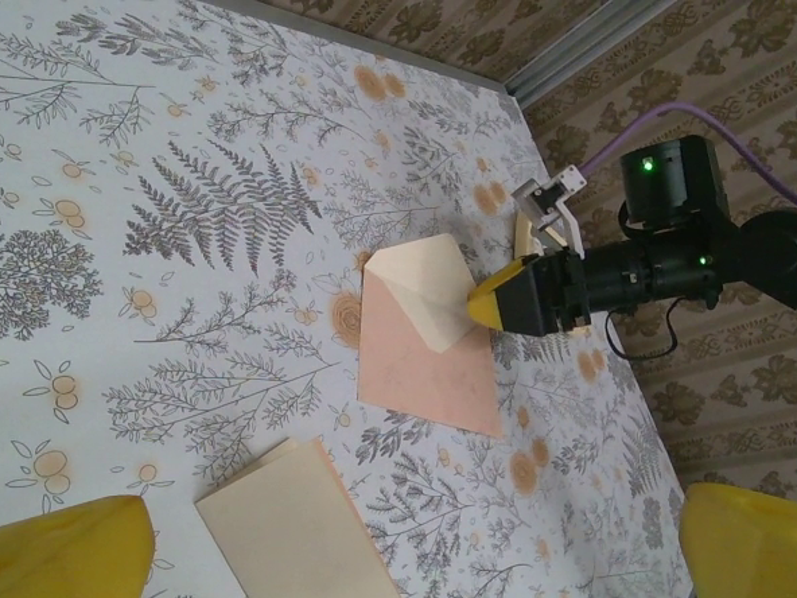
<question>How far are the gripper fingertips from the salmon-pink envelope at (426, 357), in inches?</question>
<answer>13.7 inches away.</answer>
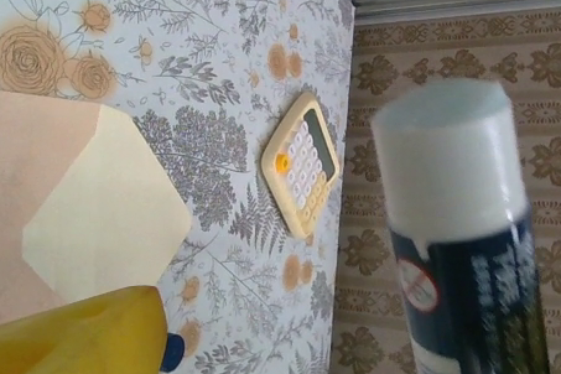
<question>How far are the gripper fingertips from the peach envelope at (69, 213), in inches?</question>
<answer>10.2 inches away.</answer>
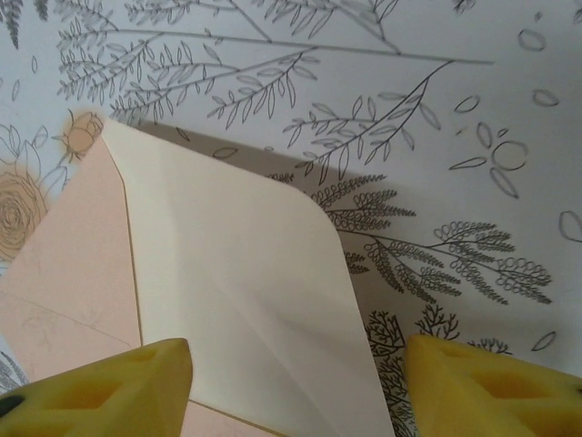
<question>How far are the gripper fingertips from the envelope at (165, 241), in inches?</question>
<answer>2.7 inches away.</answer>
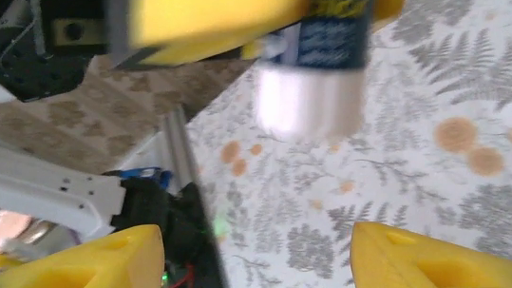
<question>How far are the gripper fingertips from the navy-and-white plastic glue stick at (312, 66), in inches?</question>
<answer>1.9 inches away.</answer>
